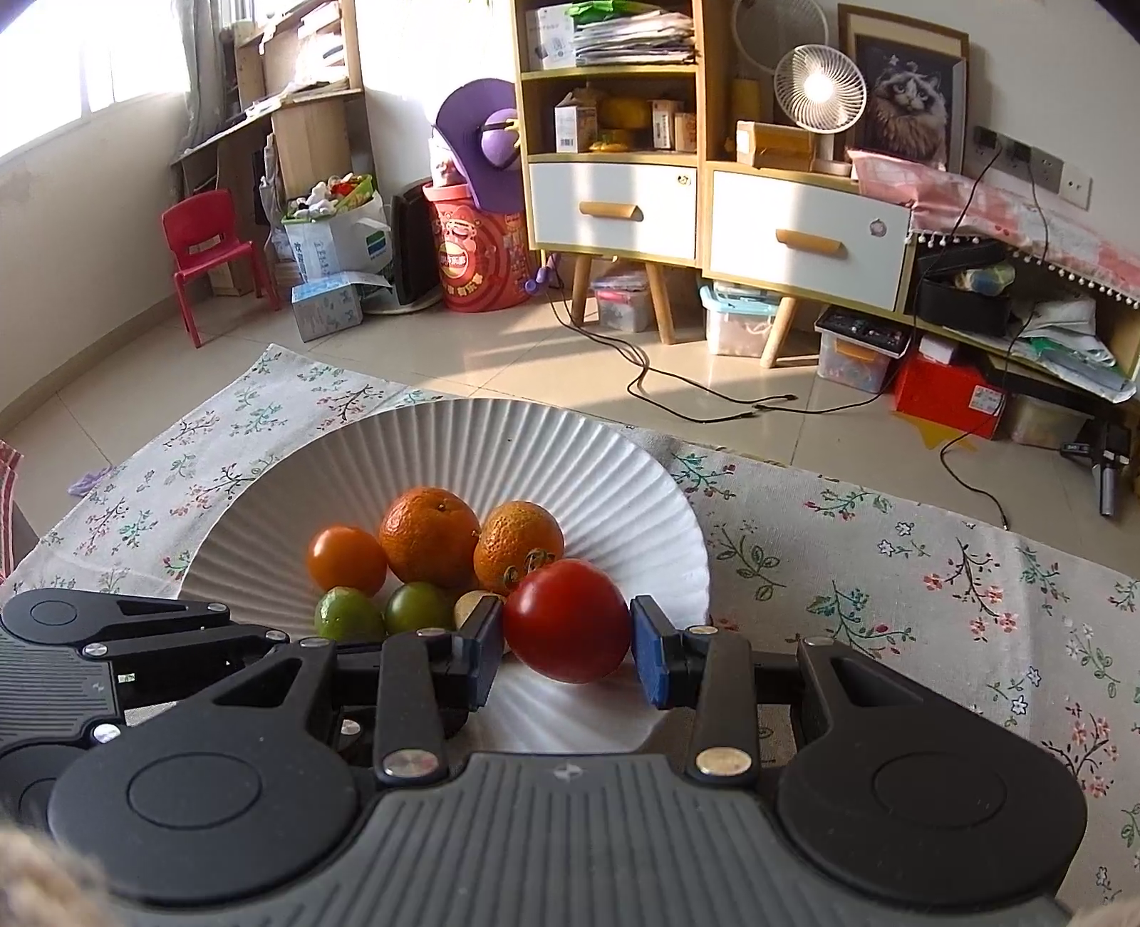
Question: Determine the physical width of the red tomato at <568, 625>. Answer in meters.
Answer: About 0.035 meters.

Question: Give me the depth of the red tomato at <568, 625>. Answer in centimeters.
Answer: The red tomato at <568, 625> sits about 13.3 centimeters away.

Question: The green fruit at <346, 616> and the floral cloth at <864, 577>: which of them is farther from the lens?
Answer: the floral cloth

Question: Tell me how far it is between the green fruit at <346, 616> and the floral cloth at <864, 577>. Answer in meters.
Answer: roughly 0.213 meters

